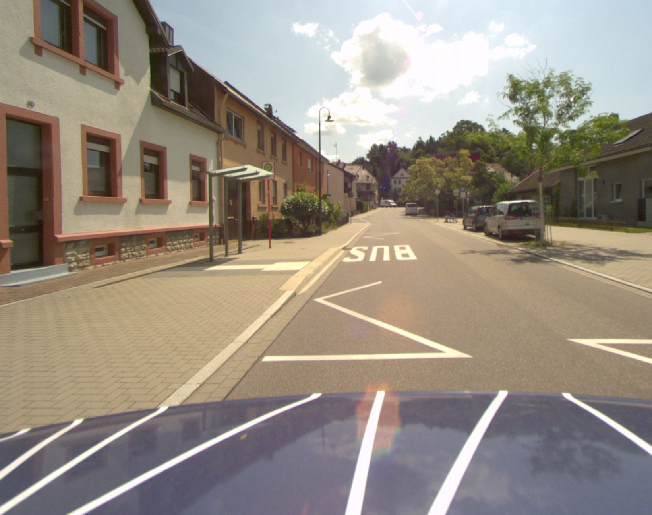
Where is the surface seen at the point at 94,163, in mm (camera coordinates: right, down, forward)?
(-6154, -2634, 10715)

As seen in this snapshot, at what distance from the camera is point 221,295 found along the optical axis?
7.17m

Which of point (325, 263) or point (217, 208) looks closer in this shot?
point (325, 263)

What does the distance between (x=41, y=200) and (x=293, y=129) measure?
83.4 feet

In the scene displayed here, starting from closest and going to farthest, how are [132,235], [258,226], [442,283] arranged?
[442,283] < [132,235] < [258,226]

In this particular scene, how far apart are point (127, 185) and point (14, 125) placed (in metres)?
3.07

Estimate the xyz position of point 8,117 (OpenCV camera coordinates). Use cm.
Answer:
(-616, -284, 793)

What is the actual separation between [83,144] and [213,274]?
4.53 m

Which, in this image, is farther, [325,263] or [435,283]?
[325,263]

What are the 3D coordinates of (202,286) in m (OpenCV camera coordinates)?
(-2.42, 0.53, 8.01)

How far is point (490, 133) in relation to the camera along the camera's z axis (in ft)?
41.3

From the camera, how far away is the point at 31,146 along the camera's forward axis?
881 centimetres

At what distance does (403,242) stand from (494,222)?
4.41 meters

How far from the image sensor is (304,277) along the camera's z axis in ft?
27.8

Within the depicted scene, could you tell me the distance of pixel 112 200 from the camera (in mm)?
10679

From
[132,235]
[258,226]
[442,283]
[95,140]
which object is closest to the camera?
[442,283]

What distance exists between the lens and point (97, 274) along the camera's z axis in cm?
1001

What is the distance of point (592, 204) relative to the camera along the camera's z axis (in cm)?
2380

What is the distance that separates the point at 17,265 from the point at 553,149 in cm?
1688

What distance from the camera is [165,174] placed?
1326cm

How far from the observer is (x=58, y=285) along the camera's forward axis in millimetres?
8825

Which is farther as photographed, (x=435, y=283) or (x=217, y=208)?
(x=217, y=208)

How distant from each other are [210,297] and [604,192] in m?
26.1
